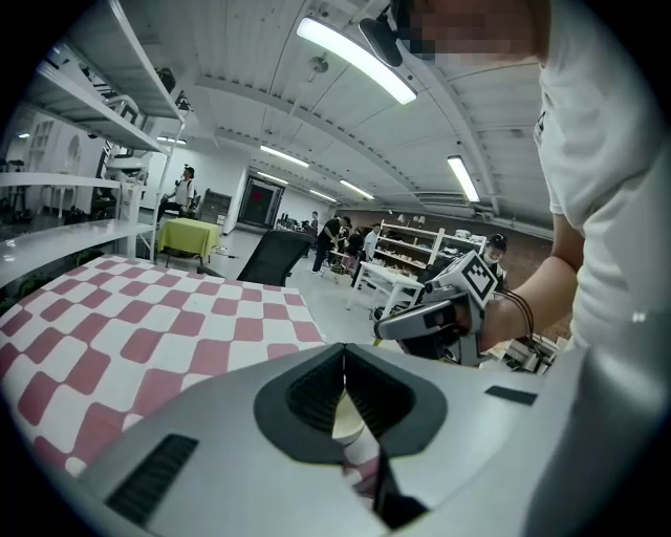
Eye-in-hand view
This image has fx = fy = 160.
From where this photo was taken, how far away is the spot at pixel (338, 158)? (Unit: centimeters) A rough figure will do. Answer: It's about 345 cm away.
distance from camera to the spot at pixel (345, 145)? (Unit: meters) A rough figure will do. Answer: Maybe 2.50 m.
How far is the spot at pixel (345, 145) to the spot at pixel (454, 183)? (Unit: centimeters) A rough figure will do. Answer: They're about 232 cm apart.
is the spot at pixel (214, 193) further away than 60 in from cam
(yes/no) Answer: Yes
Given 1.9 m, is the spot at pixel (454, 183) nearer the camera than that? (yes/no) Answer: No
